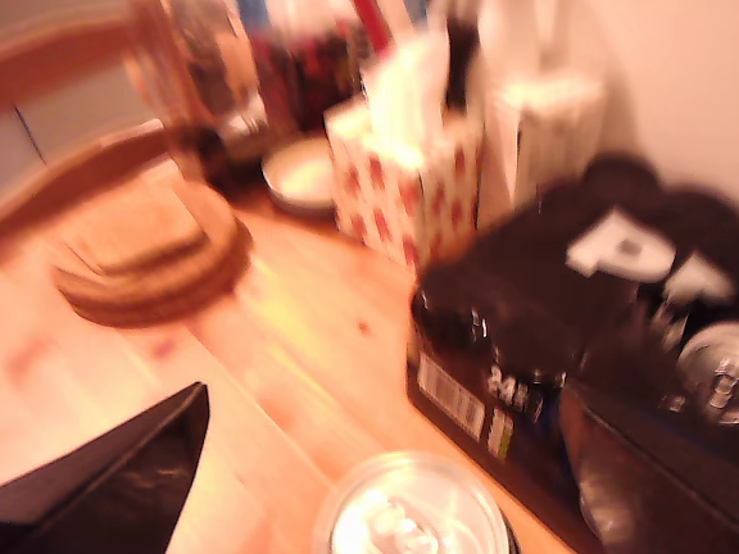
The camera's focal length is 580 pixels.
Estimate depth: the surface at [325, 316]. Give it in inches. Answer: It's 21.2 inches away.
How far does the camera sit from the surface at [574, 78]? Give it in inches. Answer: Depth: 20.2 inches.
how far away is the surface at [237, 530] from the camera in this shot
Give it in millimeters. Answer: Close to 401 millimeters.
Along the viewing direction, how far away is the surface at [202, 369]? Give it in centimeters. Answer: About 50.1 centimeters from the camera.
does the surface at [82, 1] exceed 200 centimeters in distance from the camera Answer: No
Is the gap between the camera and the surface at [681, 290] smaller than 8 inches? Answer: No
